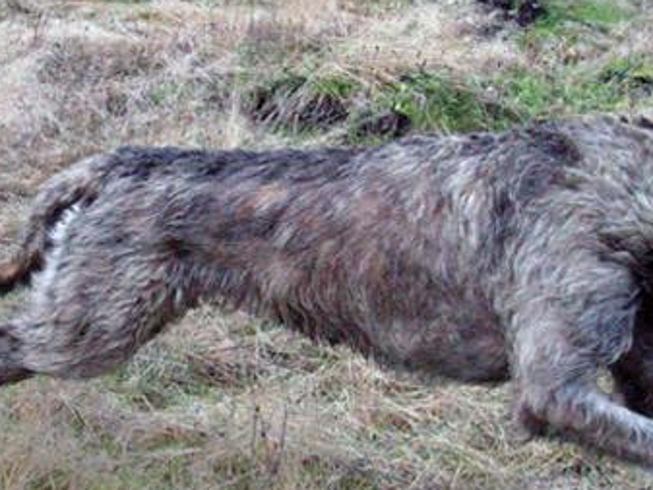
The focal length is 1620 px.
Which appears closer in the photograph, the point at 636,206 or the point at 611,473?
the point at 636,206

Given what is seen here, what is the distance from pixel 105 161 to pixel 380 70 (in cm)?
444

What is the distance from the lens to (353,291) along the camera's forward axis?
5.33 m

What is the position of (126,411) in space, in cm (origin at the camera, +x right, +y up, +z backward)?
(-78, -66, -635)

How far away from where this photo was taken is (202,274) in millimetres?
5449

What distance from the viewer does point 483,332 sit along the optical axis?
5218 millimetres

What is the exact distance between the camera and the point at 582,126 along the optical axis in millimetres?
5286

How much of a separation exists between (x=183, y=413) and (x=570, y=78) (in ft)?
15.9

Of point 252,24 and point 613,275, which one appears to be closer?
point 613,275

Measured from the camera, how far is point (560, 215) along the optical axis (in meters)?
4.99

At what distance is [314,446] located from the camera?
6.06 meters

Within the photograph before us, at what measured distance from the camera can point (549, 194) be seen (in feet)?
16.5

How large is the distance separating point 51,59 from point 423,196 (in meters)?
5.38

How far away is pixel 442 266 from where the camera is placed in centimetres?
521

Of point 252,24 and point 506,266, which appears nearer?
point 506,266

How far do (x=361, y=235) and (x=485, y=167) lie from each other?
17.8 inches

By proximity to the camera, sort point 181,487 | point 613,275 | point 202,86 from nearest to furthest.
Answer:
point 613,275, point 181,487, point 202,86

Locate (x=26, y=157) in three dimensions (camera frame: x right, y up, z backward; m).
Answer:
(-1.67, 0.49, -8.94)

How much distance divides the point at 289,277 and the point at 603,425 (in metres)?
1.17

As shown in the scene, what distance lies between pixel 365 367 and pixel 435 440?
677 millimetres

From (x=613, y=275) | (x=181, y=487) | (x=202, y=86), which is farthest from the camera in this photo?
(x=202, y=86)

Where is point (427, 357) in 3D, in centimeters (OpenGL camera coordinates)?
(33, -37, -532)

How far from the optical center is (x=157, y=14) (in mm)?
11374
